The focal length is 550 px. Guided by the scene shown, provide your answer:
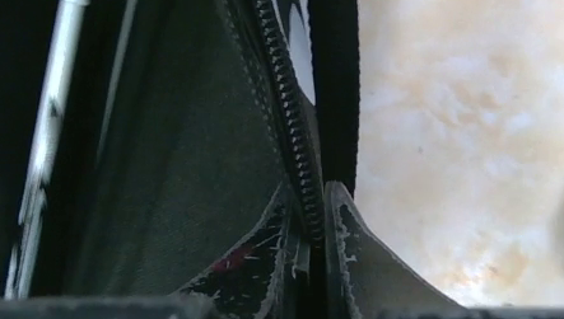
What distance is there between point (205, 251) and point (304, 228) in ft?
0.467

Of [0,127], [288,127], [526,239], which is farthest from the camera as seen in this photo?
[526,239]

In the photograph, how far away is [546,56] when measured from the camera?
242 millimetres

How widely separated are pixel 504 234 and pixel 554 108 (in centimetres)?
6.2

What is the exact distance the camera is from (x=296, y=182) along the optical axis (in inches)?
4.45

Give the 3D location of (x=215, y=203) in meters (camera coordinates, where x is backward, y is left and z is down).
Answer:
(-0.244, 0.028, 0.019)

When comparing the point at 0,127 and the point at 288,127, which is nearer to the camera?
the point at 288,127

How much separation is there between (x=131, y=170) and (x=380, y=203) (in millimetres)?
109

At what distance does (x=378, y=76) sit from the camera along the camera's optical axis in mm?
251

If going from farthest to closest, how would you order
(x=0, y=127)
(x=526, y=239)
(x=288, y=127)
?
(x=526, y=239), (x=0, y=127), (x=288, y=127)

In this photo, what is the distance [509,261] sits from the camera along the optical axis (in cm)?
24.2

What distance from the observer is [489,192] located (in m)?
0.244

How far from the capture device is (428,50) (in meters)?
0.249

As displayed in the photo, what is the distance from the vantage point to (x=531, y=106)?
0.796ft

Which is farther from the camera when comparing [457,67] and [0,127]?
[457,67]

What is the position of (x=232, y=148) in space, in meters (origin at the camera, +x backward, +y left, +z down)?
(-0.243, 0.021, -0.005)

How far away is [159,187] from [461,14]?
0.516 ft

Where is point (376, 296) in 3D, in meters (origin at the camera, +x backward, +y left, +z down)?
(-0.076, -0.013, 0.019)

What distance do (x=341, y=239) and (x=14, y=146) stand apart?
0.147m

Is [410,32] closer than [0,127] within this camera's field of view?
No

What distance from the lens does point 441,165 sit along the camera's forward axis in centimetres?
24.7

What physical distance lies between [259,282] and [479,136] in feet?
0.622

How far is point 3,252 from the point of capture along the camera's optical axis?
8.32 inches
